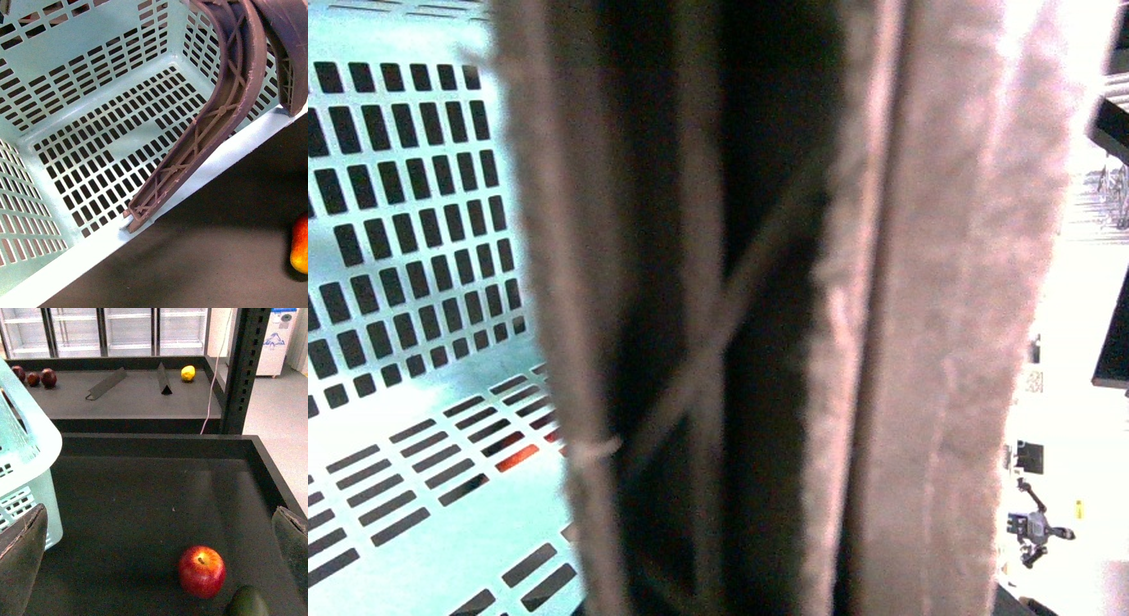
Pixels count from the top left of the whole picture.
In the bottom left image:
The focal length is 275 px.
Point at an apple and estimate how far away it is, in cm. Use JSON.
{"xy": [200, 570], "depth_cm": 44.3}
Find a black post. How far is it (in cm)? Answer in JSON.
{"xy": [244, 362], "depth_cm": 67.7}
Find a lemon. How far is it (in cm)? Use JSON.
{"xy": [189, 372], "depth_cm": 131.2}
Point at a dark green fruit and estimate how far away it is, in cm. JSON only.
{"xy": [249, 604], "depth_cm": 41.4}
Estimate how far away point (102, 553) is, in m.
0.551
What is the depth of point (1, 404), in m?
0.409
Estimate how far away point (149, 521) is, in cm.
62.2
